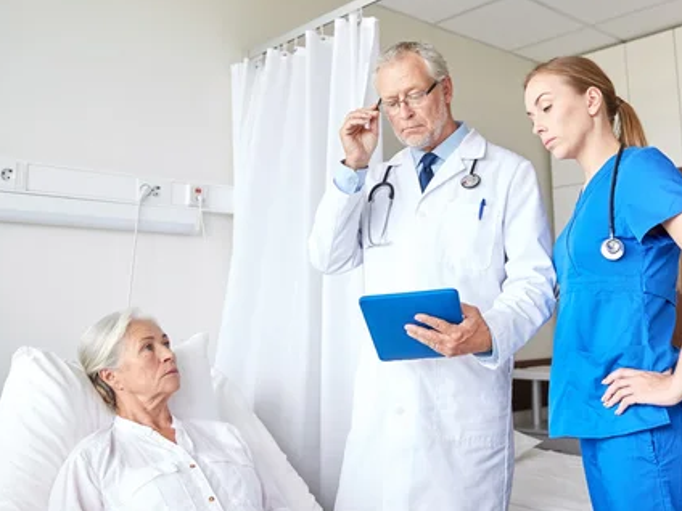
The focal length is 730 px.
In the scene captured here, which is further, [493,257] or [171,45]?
[171,45]

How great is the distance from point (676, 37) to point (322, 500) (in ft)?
9.34

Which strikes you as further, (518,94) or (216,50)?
(518,94)

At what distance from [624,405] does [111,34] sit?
2.03 m

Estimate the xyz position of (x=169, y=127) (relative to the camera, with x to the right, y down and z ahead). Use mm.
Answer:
(-591, -443, 2554)

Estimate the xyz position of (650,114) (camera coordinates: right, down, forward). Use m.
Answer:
(1.59, -0.72, 3.63)

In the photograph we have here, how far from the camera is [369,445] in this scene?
1.57m

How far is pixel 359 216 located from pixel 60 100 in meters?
1.18

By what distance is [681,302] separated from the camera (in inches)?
142

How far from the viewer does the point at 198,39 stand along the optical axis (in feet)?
8.67

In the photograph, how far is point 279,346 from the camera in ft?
7.67

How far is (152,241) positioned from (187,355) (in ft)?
2.21

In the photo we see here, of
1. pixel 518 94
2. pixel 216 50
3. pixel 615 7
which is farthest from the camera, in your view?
pixel 518 94

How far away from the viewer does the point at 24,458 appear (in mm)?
1613

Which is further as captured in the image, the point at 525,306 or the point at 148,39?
the point at 148,39

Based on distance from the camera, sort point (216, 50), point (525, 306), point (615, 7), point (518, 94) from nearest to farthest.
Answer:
1. point (525, 306)
2. point (216, 50)
3. point (615, 7)
4. point (518, 94)

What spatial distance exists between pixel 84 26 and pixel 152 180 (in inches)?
20.8

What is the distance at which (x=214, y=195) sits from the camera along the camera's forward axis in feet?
8.63

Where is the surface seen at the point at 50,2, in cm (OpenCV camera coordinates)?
(-90, -79, 231)

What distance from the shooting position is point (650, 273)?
1101 millimetres

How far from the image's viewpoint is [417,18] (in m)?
3.45

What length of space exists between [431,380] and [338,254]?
15.3 inches

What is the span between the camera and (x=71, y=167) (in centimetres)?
230
